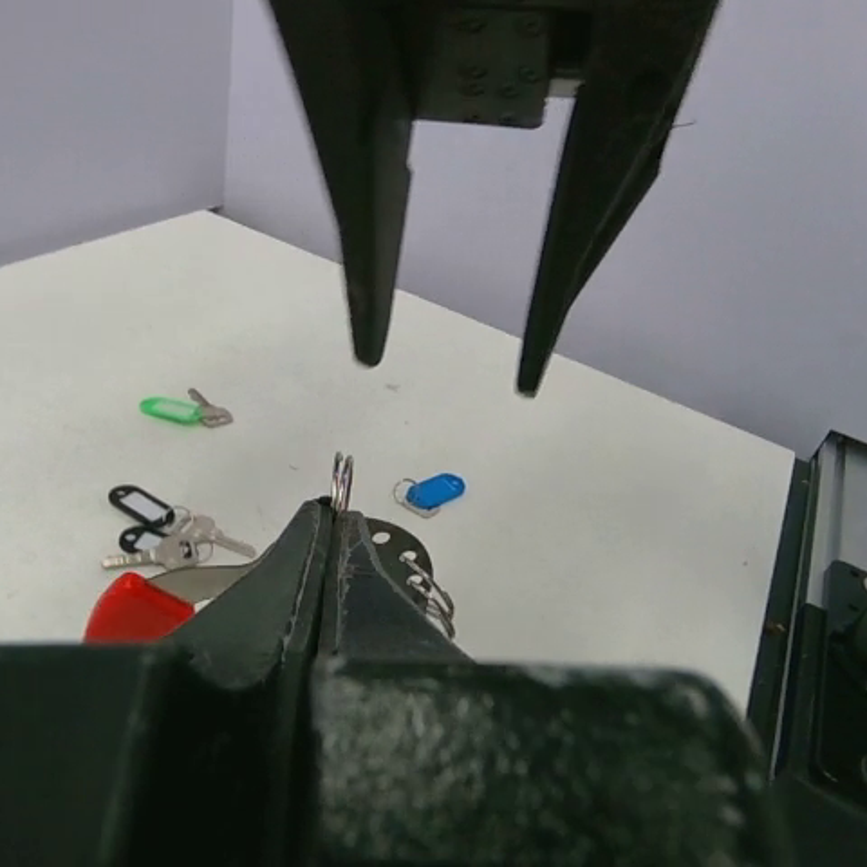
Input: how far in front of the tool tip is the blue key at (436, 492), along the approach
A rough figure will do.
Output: About 21 cm.
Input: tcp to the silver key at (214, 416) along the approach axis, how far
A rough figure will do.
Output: About 27 cm.
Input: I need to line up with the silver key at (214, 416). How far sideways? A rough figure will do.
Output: 11 cm to the left.
